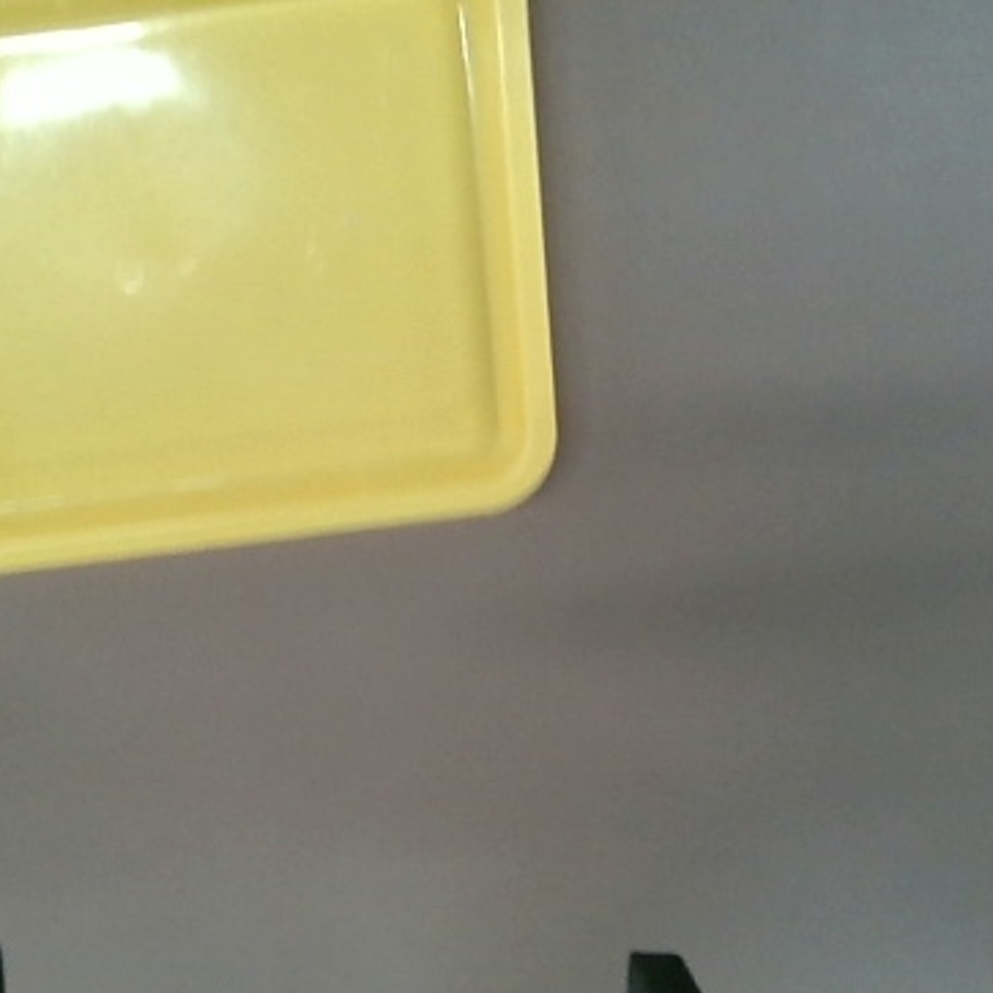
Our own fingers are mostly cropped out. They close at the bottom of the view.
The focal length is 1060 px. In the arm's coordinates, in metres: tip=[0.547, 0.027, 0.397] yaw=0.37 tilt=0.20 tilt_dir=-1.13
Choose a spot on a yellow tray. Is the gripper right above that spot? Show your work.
Yellow tray: pixel (165, 214)
Spot straight below the gripper: (353, 464)
Gap right in the image ~ -0.086 m
Gap up in the image ~ 0.124 m
Image right, in the arm's axes = (cos(yaw), sin(yaw)) = (cos(0.37), sin(0.37)) = (0.932, 0.362)
Image up, in the arm's axes = (-sin(yaw), cos(yaw)) = (-0.362, 0.932)
Move = gap right * image right + gap up * image up = -0.086 * (0.932, 0.362) + 0.124 * (-0.362, 0.932) = (-0.125, 0.084) m
Goal = tip + move = (0.547, 0.027) + (-0.125, 0.084) = (0.422, 0.111) m
Distance to move = sqrt((-0.125)**2 + 0.084**2) = 0.151 m
Lined up (within 0.02 m)? 0.151 >= 0.02, so no
